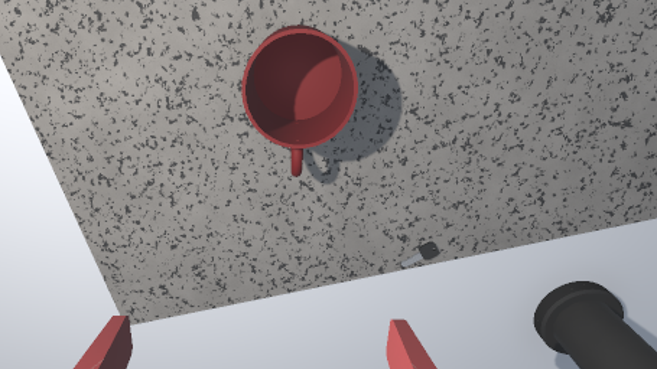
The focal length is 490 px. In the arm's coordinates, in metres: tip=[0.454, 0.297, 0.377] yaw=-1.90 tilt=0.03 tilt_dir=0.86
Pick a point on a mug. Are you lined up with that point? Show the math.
Mug: pixel (299, 90)
Spot straight below the gripper: (281, 88)
Gap right in the image: about 0.017 m
Gap up in the image: about -0.001 m
Image right, in the arm's axes = (cos(yaw), sin(yaw)) = (cos(-1.90), sin(-1.90)) = (-0.323, -0.946)
Image up, in the arm's axes = (-sin(yaw), cos(yaw)) = (0.946, -0.323)
Move = gap right * image right + gap up * image up = 0.017 * (-0.323, -0.946) + (-0.001) * (0.946, -0.323) = (-0.006, -0.016) m
Goal = tip + move = (0.454, 0.297) + (-0.006, -0.016) = (0.448, 0.281) m
Length of the move = sqrt((-0.006)^2 + (-0.016)^2) = 0.017 m
Lined up (within 0.02 m)? 0.017 < 0.02, so yes
